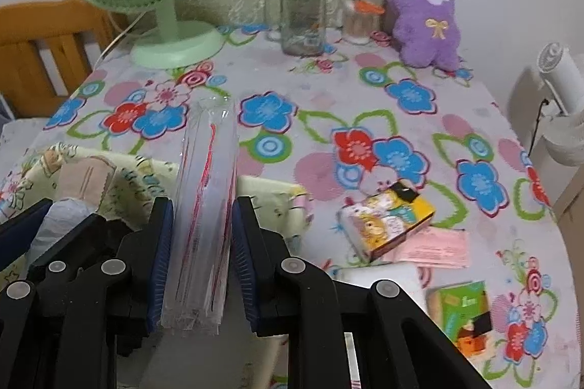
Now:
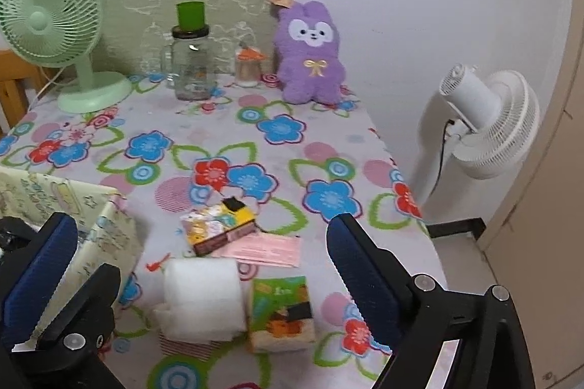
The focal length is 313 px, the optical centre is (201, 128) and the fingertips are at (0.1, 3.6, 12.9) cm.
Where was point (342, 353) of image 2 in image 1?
[504, 362]
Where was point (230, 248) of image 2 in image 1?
[404, 249]
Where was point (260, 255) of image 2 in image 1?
[435, 256]
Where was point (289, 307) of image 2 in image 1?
[474, 319]
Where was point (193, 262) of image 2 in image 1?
[374, 272]
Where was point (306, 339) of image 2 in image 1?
[489, 355]
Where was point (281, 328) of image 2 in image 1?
[468, 346]
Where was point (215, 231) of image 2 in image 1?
[395, 231]
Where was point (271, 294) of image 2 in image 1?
[459, 306]
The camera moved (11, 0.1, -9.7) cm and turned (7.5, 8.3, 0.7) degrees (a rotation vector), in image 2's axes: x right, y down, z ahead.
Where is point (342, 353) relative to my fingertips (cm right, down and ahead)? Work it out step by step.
Match in image 1: (504, 362)
Lens distortion: too large to triangulate
Depth by eye ≈ 20.4 cm
Right of the camera ≈ 12.6 cm
Down from the camera ≈ 20.1 cm
Offset = (right, down, depth) - fingertips = (12.6, 20.1, 20.4) - (0.1, 3.6, 12.9) = (12.5, 16.5, 7.5) cm
Between the fingers? no
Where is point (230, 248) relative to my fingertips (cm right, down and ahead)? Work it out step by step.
Match in image 1: (404, 249)
Lens distortion: too large to triangulate
Depth by eye ≈ 31.2 cm
Right of the camera ≈ 3.1 cm
Down from the camera ≈ 12.6 cm
Offset = (right, down, depth) - fingertips = (3.1, 12.6, 31.2) - (0.1, 3.6, 12.9) = (3.0, 9.0, 18.3) cm
Between the fingers? no
